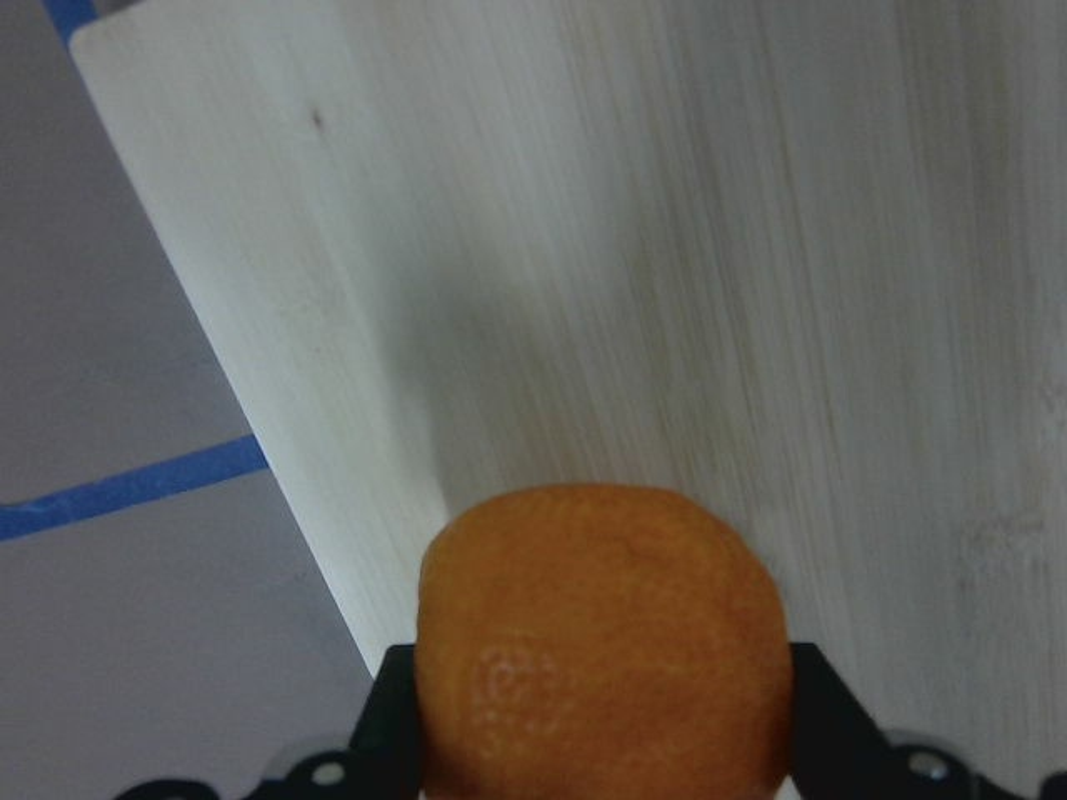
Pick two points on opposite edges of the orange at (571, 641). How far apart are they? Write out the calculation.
Real size: about 6.6 cm
Endpoints: (417, 641), (787, 641)
Size in pixels = 787 - 417 = 370 px
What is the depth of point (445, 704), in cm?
12.4
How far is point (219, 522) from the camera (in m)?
0.200
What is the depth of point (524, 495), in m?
0.156
